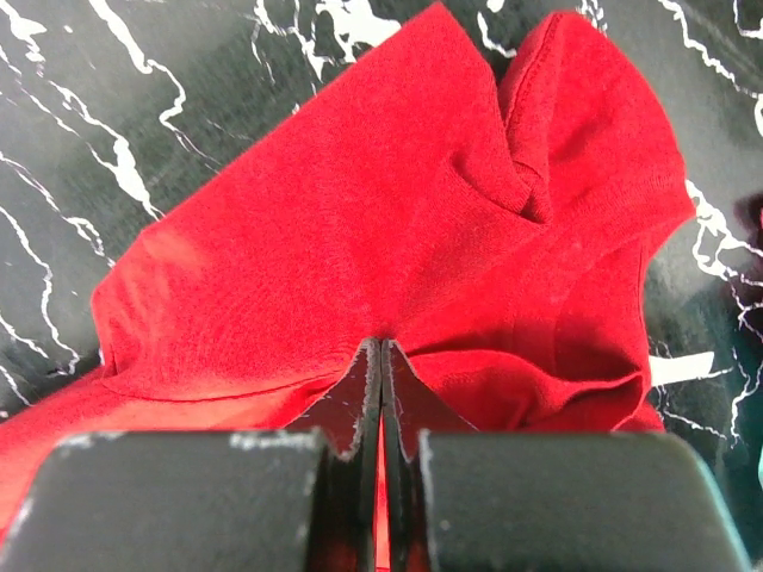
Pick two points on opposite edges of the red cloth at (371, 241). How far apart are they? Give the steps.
Physical span ≈ 26.2 cm
Endpoints: (104, 281), (686, 196)
Span in pixels = sqrt((686 - 104)^2 + (281 - 196)^2) = 588 px
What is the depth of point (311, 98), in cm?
19.4
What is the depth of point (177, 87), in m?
0.201
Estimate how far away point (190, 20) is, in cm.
19.2
